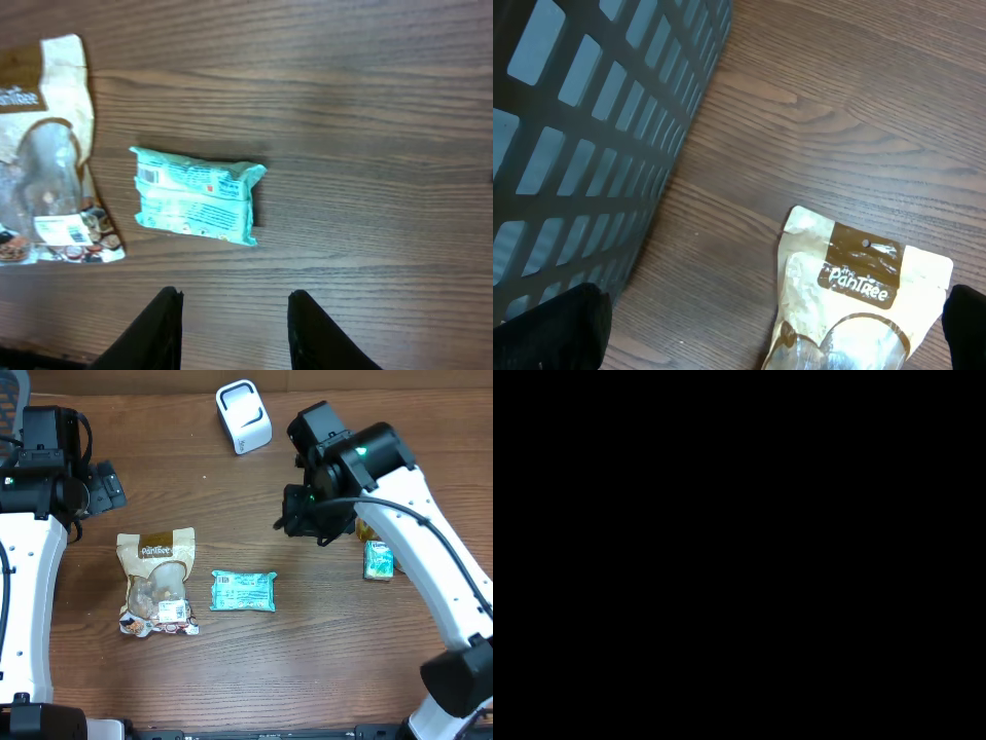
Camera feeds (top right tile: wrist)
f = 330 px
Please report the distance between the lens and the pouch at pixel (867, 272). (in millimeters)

Somewhere near 295 millimeters.

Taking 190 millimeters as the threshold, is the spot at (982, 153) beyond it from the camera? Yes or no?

yes

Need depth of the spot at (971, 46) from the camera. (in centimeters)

I'd estimate 31.6 centimeters.

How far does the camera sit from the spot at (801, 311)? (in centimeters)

The spot at (801, 311) sits about 28.9 centimeters away.

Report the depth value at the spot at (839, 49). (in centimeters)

The camera is 33.1 centimeters from the spot at (839, 49).

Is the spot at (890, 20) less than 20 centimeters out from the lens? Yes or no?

no

